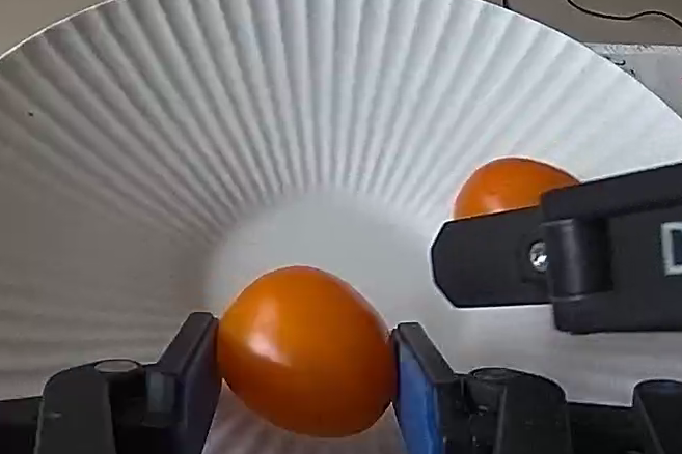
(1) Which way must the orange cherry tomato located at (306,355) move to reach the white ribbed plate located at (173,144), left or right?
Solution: left
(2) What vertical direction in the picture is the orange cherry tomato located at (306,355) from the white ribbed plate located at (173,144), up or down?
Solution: down
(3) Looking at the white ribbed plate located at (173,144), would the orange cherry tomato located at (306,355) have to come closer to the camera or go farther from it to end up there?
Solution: farther
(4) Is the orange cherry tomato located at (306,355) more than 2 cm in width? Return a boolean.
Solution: true
